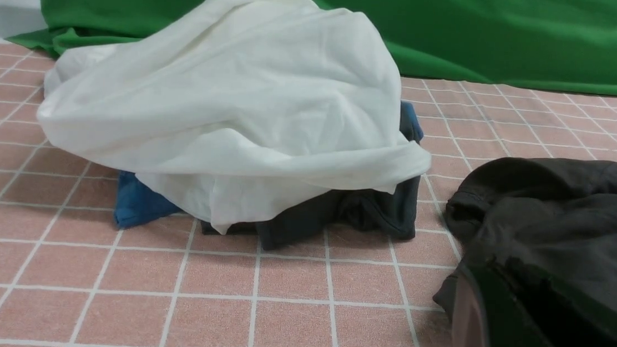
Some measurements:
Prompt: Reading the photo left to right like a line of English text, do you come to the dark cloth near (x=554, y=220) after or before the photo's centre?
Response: after

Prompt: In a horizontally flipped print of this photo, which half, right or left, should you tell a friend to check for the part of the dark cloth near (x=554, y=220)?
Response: left

